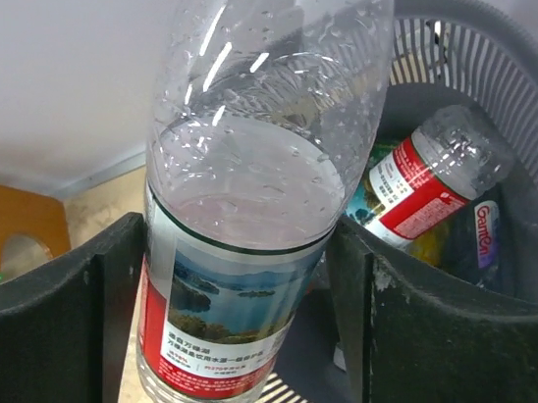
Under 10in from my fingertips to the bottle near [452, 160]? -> yes
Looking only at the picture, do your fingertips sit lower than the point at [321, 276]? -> no
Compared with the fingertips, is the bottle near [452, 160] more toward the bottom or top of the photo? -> top
